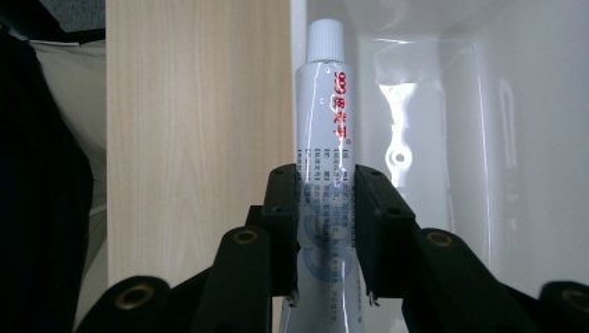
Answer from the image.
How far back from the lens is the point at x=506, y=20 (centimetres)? 24.3
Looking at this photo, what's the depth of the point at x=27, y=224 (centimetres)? 28.7
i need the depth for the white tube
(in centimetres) 9.7
